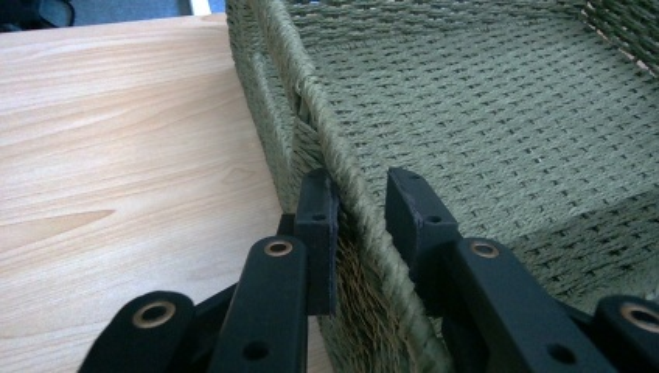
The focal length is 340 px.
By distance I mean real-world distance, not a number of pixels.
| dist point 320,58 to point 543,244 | 215 millimetres |
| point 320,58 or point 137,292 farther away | point 320,58 |
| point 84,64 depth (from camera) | 260 millimetres |
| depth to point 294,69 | 123 millimetres |
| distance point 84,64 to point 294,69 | 230 millimetres |
